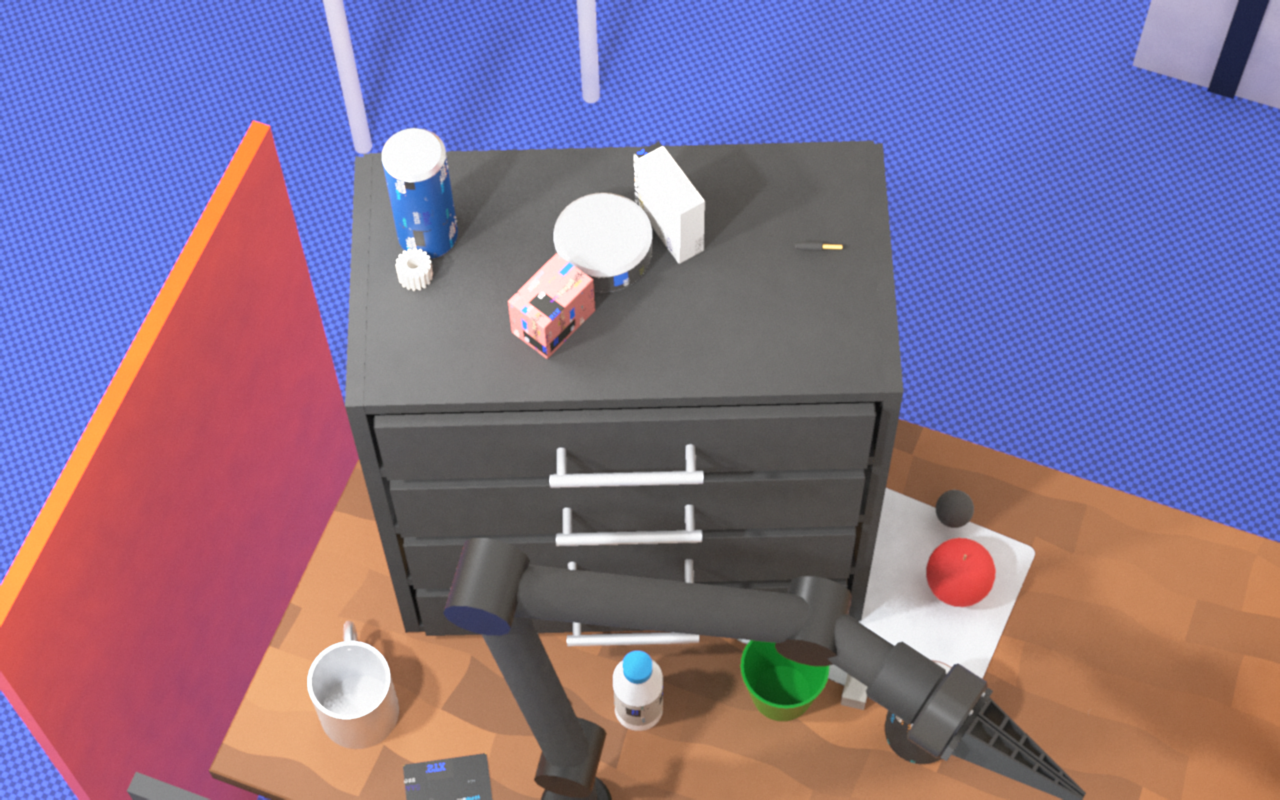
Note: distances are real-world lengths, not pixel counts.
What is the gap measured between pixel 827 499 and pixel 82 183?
2003mm

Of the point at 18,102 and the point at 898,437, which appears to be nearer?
the point at 898,437

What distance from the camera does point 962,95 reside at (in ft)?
12.728

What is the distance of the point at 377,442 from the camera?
6.978ft

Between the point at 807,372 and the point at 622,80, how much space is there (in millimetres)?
1940

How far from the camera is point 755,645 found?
2403 millimetres

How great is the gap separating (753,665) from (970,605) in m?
0.236

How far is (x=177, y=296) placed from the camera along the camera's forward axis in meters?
2.471

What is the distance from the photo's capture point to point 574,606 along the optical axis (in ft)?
6.296

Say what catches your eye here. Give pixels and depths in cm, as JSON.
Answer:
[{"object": "box", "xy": [551, 305], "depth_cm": 200.6}, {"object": "mug", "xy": [353, 693], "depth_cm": 244.9}]

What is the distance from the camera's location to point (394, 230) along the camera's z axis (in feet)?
6.910

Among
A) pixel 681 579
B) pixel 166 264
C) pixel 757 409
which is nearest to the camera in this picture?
pixel 757 409

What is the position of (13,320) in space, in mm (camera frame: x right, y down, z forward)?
(-976, -124, 3707)

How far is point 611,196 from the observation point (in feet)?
6.819

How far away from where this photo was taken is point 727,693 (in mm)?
2448

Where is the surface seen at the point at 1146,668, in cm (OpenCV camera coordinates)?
(52.3, 27.7, 245.5)

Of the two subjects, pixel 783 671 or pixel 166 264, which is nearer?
pixel 783 671

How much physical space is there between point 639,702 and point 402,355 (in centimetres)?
50.2
